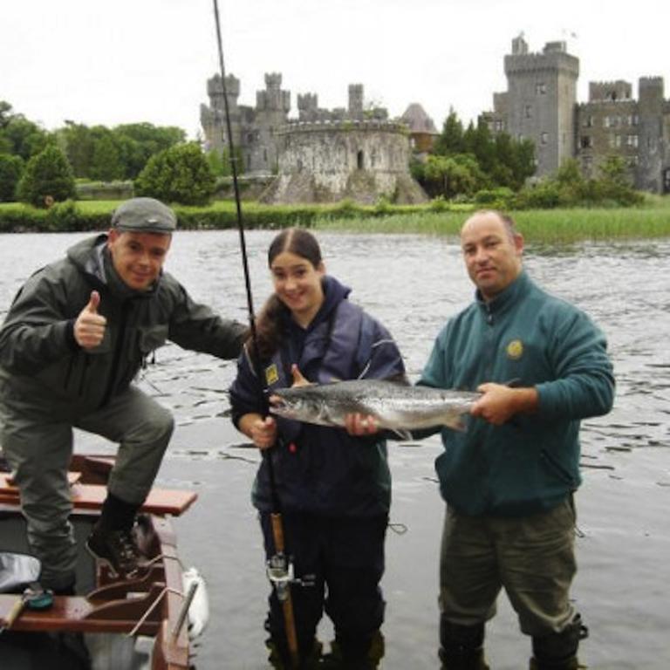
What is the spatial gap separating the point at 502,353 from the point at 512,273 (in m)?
0.38

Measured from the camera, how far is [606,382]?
15.7 ft

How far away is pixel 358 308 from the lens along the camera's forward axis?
5.49 meters

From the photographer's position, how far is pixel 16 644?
533 cm

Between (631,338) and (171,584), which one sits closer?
(171,584)

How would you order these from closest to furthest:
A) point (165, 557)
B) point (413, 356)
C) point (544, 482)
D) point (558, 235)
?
point (544, 482)
point (165, 557)
point (413, 356)
point (558, 235)

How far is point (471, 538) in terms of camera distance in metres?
5.27

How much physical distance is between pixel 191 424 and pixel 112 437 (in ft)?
27.6

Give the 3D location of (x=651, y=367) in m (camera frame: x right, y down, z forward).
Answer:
(5.17, 0.54, 17.53)

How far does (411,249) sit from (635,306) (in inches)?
877

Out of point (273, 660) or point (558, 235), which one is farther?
point (558, 235)

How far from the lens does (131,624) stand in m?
5.12

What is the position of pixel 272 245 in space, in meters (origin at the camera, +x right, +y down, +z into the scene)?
(-0.31, -0.45, 5.35)

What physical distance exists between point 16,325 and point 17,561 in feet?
4.24

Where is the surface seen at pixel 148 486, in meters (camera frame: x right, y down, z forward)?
(-1.02, 0.83, 5.86)

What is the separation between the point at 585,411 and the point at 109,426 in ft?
8.47

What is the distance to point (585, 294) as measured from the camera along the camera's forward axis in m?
28.0

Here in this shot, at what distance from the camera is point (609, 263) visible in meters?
36.3

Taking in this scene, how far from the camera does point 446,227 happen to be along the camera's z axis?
5434cm

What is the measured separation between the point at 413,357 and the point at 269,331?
13.6 meters

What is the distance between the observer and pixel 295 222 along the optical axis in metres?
74.7

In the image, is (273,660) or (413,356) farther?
(413,356)

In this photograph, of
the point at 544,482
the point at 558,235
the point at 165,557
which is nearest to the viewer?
the point at 544,482
